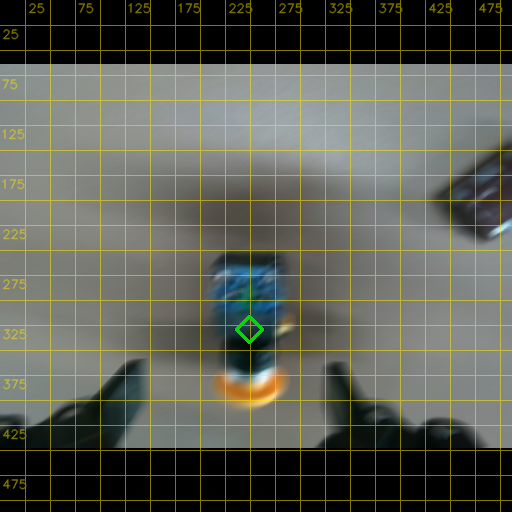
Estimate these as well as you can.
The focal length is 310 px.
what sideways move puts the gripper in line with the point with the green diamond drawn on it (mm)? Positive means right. 6
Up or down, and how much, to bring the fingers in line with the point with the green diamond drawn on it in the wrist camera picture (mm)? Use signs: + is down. -23
